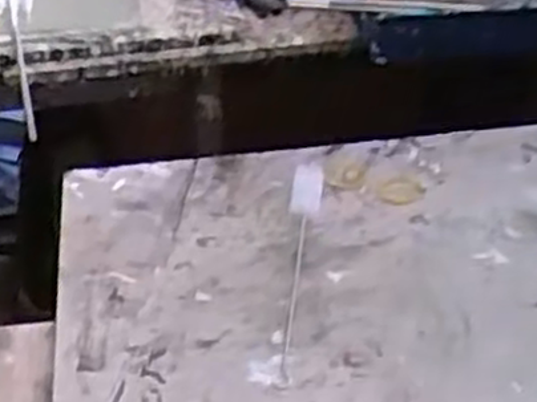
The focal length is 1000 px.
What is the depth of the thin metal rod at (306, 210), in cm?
61.6
